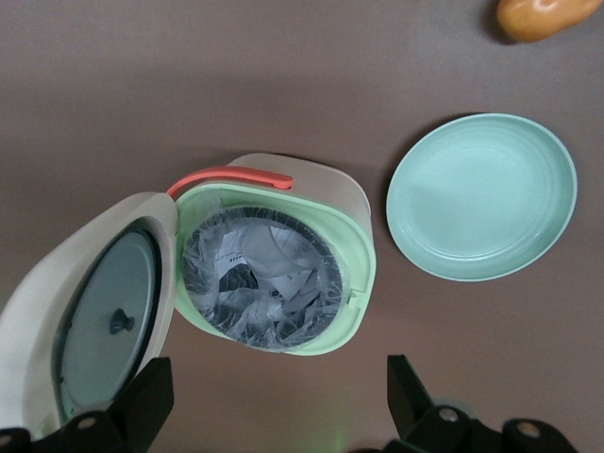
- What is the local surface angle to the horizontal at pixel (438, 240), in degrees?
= 7
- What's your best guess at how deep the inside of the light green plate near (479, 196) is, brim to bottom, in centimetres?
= 1.9
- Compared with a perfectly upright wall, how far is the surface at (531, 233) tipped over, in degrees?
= 65
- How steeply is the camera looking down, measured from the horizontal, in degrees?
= 64
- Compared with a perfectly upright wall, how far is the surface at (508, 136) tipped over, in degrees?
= 76
